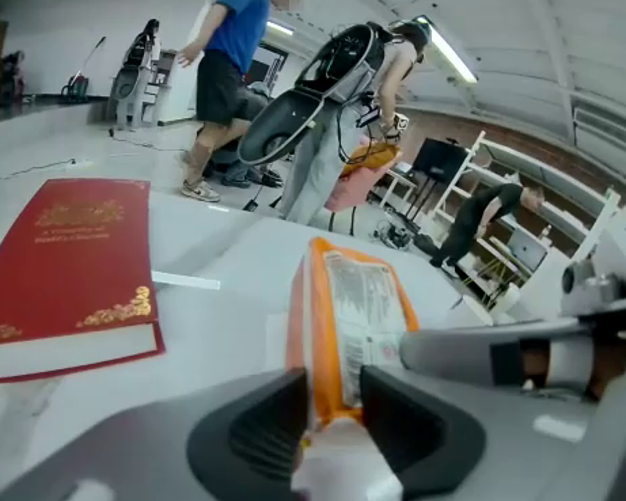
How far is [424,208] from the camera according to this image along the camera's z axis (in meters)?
3.545

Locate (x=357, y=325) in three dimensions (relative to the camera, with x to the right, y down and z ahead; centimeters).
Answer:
(2.8, 4.7, 12.2)

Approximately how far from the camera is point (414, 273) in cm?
54.1

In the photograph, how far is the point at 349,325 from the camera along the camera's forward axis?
0.126 metres

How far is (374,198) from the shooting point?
4.174 metres

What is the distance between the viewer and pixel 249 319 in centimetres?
22.2

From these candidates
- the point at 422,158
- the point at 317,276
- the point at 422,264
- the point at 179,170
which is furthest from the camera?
the point at 422,158

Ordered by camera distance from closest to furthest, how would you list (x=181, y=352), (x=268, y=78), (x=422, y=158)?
(x=181, y=352) → (x=422, y=158) → (x=268, y=78)

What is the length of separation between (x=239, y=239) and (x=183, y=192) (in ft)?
4.115

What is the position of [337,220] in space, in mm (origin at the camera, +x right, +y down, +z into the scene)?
(246, -306, 2062)

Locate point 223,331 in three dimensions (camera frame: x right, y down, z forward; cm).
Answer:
(-9.4, 8.3, 19.6)

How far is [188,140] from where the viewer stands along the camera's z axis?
2.509 metres

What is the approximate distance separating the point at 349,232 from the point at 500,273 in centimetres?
220.6

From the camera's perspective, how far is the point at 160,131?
2538mm

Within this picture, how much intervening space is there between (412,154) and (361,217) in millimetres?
2857

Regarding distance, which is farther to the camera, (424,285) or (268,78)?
(268,78)

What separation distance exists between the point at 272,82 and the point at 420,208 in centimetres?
514.1

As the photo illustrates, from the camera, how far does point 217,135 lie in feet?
3.847

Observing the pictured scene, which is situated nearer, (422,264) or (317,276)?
(317,276)

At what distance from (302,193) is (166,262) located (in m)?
1.046

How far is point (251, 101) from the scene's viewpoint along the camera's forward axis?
56.55 inches

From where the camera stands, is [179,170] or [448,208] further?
[448,208]

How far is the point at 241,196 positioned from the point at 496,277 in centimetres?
317.2
